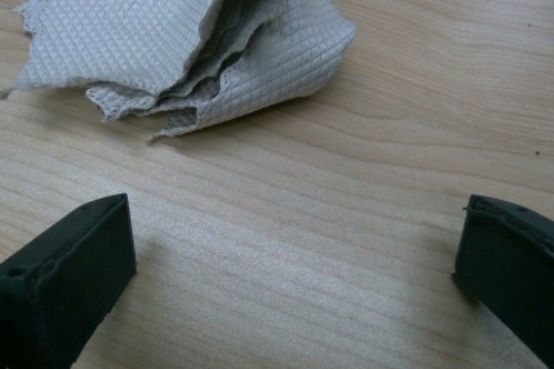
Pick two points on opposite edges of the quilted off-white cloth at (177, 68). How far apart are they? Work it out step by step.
Actual size ≈ 10.6 cm
Opposite edges: (23, 68), (336, 68)
Size in the image = 336 - 23 = 313 px
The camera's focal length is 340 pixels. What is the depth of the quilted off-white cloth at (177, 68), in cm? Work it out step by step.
Distance from the camera = focal length × actual size / size in the image = 340 × 10.6 / 313 = 11.5 cm
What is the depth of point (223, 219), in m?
0.102
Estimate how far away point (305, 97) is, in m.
0.123
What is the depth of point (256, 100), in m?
0.105
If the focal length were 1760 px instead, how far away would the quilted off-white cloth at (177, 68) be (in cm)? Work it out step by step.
Distance from the camera = focal length × actual size / size in the image = 1760 × 10.6 / 313 = 59.6 cm
